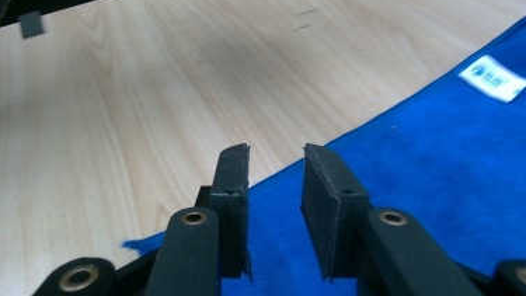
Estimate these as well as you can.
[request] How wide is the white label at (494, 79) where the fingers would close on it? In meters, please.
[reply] 0.022 m
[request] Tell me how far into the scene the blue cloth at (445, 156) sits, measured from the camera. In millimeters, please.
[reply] 183 mm
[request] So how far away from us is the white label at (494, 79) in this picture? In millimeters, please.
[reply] 208 mm
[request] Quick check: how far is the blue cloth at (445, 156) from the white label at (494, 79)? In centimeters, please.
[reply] 7.7 cm
